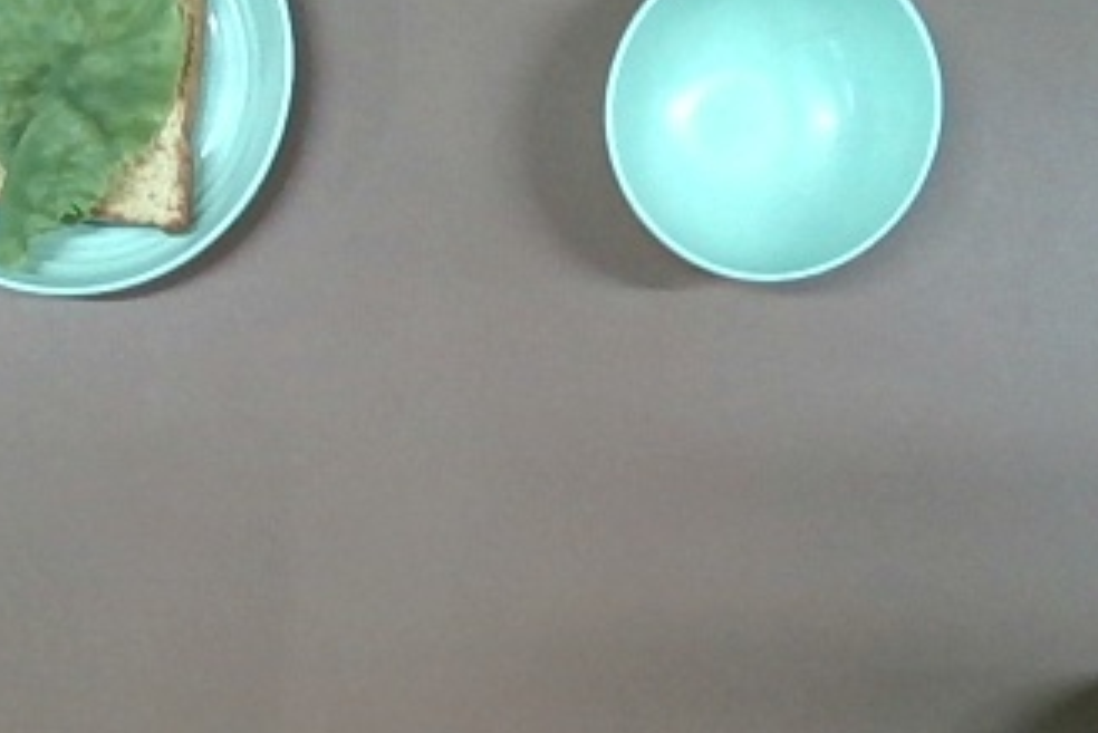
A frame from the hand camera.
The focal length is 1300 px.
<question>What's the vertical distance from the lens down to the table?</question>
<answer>The camera is 593 millimetres above the table.</answer>
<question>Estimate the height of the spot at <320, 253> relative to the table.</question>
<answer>Relative to the table, the height of the spot at <320, 253> is 0 millimetres.</answer>
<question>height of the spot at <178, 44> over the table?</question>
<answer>Measured up from the table, the spot at <178, 44> is at 33 millimetres.</answer>
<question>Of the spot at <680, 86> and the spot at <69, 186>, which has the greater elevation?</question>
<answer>The one that's higher is the spot at <69, 186>.</answer>
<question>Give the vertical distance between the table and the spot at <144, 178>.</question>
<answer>Relative to the table, the height of the spot at <144, 178> is 26 millimetres.</answer>
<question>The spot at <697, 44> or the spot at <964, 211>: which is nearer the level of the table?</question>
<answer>The one that's lower is the spot at <964, 211>.</answer>
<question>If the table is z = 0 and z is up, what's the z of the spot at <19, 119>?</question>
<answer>The spot at <19, 119> is 31 millimetres above the table.</answer>
